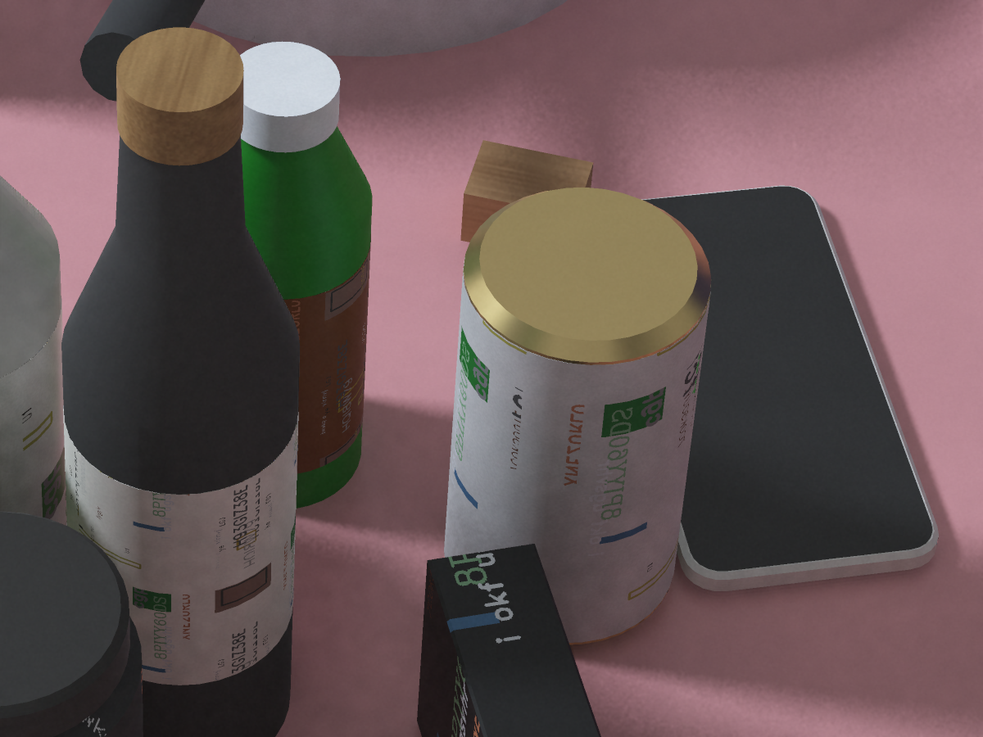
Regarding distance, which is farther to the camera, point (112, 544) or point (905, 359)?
point (905, 359)

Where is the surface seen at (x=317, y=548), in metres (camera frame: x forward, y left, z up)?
(1.149, 0.050, -0.052)

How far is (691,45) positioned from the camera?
1.310 m

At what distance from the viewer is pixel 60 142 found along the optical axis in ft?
4.139

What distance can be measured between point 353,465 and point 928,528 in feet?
0.550

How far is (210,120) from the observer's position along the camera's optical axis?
0.938m

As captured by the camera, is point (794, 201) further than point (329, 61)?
Yes

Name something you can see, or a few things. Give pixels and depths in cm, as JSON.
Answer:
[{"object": "phone", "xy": [790, 410], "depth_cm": 118.6}]

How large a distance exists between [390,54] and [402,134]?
3.8 cm

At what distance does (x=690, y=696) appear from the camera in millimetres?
1118

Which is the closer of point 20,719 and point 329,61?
point 20,719

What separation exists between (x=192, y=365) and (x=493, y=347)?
103mm

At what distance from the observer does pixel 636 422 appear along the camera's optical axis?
3.488 feet

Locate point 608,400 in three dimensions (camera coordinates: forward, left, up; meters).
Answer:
(1.053, -0.031, -0.009)

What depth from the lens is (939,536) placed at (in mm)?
1165

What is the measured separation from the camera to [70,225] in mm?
1236

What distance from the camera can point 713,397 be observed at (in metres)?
1.188

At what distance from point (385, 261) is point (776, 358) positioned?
12.6 centimetres
